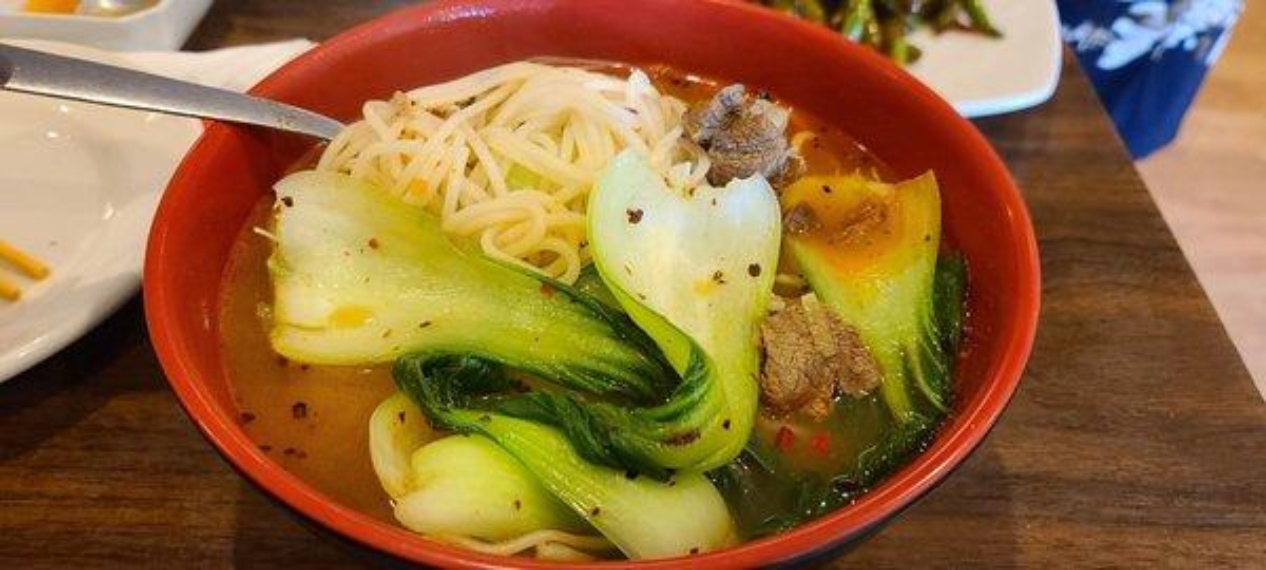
**Tell me how far into the scene the white noodle at pixel x=524, y=146 sits, measured from the camera.
A. 27 centimetres B. 43 centimetres C. 69 centimetres**
B. 43 centimetres

**Planning a pinch grasp on the beef chunk at pixel x=813, y=359: how wide is it?
A. 3 centimetres B. 6 centimetres**
A. 3 centimetres

**How far off is the beef chunk at pixel x=813, y=359 from whoever took this picture?
A. 38 centimetres B. 78 centimetres**
A. 38 centimetres

